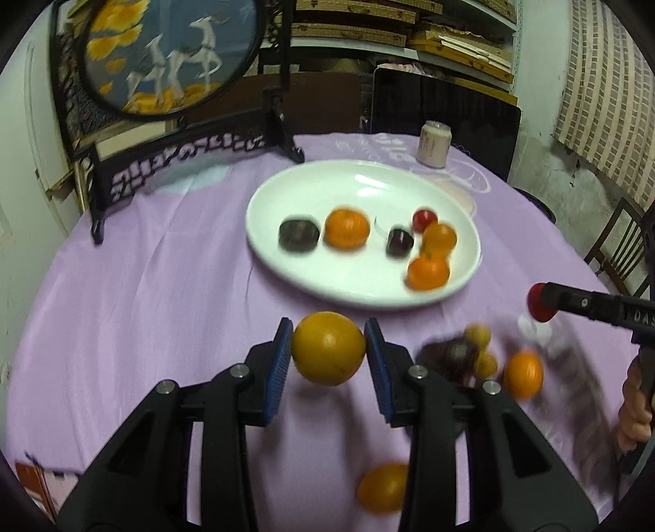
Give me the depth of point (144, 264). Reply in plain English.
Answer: Roughly 0.23 m from the viewpoint.
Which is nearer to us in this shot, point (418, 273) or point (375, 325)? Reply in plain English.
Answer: Should be point (375, 325).
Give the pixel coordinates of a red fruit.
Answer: (540, 302)
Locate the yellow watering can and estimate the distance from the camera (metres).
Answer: I don't see a yellow watering can.
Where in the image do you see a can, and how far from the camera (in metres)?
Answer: (434, 144), 0.43 m
